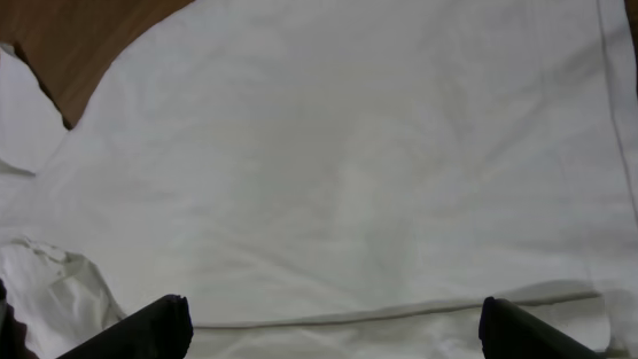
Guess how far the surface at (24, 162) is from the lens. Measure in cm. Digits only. 42.0
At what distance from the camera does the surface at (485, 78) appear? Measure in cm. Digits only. 18.6
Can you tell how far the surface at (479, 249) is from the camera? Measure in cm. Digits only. 21.0
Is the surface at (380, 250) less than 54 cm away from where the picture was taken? Yes.
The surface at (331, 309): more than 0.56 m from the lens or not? No.
